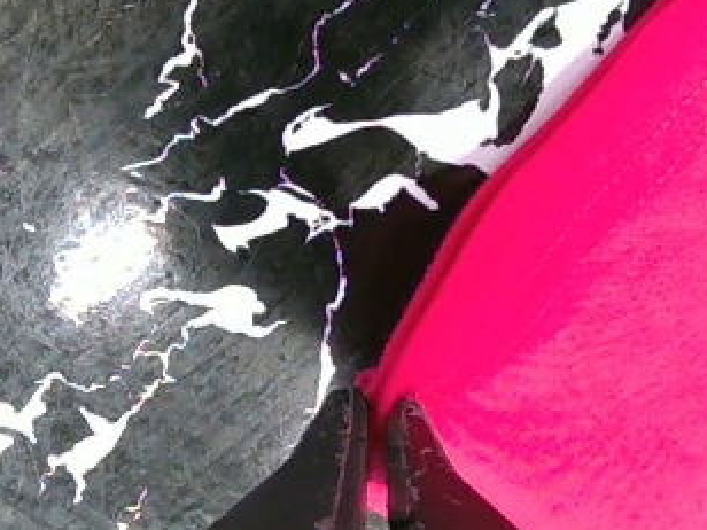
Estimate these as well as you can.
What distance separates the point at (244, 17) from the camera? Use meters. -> about 0.131 meters
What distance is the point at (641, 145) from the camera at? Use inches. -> about 5.6 inches
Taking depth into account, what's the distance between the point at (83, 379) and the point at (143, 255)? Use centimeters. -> about 2.7 centimeters
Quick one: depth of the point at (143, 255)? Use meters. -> about 0.147 meters
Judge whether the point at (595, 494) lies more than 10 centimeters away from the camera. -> yes
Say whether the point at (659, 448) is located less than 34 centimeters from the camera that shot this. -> yes
